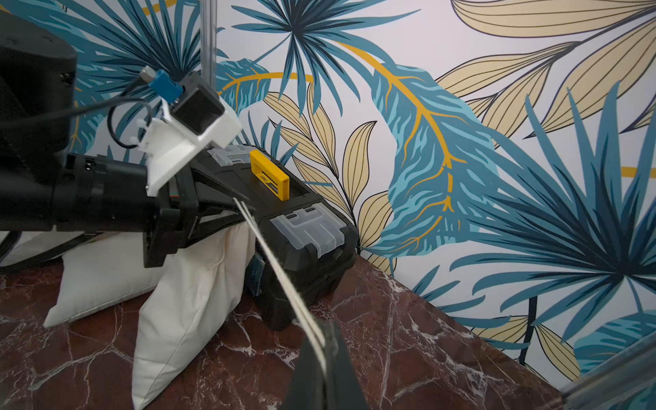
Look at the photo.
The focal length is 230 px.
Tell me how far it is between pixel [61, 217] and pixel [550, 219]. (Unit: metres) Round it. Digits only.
0.69
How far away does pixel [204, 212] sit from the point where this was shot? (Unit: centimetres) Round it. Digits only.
22
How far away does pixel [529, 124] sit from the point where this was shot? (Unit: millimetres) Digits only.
421
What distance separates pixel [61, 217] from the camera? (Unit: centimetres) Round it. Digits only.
17
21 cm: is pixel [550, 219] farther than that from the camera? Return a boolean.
True
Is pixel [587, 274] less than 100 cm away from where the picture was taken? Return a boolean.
True
